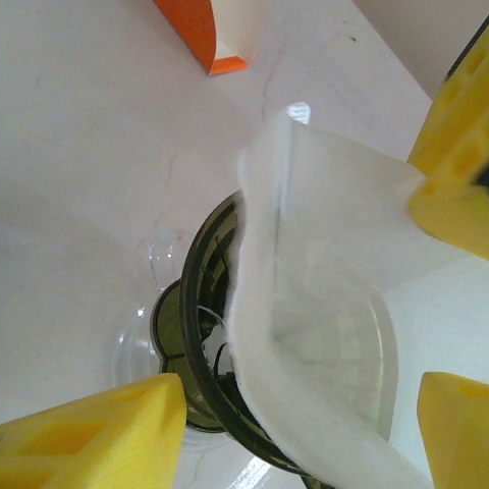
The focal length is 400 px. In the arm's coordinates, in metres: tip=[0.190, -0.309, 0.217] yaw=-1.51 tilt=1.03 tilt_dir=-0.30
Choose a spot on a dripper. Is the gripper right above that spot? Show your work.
Dripper: at (198, 337)
Where the gripper would land: (247, 405)
Gap right in the picture ≈ -0.017 m
Gap up in the picture ≈ 0.018 m
Picture right, in the arm's axes = (cos(yaw), sin(yaw)) = (cos(-1.51), sin(-1.51)) = (0.061, -0.998)
Picture up, in the arm's axes = (-sin(yaw), cos(yaw)) = (0.998, 0.061)
Move = gap right * picture right + gap up * picture up = -0.017 * (0.061, -0.998) + 0.018 * (0.998, 0.061) = (0.017, 0.018) m
Target = tip + move = (0.190, -0.309) + (0.017, 0.018) = (0.207, -0.291) m
Distance to move = sqrt(0.017^2 + 0.018^2) = 0.025 m
Lined up (within 0.02 m)? 0.025 >= 0.02, so no
